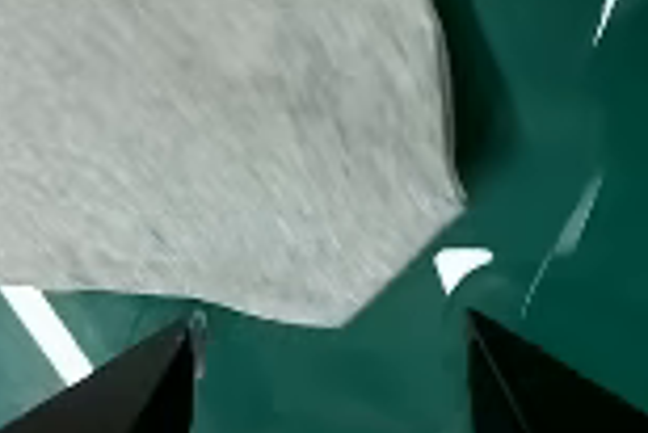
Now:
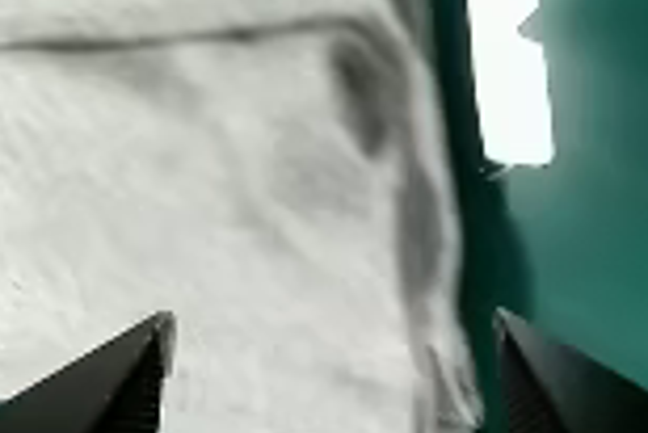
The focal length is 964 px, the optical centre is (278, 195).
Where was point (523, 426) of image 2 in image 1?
on the gripper
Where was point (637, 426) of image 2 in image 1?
on the gripper
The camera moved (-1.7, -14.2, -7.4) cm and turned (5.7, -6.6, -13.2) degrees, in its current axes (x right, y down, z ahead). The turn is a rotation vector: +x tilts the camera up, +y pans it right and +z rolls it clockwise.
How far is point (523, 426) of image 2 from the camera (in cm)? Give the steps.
In image 1: it moves with the camera, so can't triangulate
Estimated depth ≈ 14.7 cm
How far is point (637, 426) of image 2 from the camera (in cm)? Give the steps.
In image 1: it moves with the camera, so can't triangulate
Estimated depth ≈ 11.8 cm
